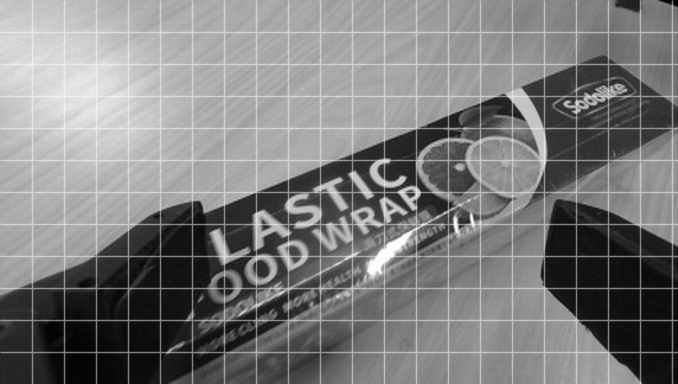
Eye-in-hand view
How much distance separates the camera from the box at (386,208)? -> around 4.9 inches
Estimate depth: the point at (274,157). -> around 7.7 inches
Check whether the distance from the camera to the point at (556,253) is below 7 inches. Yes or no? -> yes
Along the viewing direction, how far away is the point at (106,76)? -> around 8.6 inches
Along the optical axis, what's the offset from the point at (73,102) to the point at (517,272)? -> around -1.4 inches
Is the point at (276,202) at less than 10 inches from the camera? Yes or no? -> yes
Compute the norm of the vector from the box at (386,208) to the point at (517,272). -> around 3.5 inches
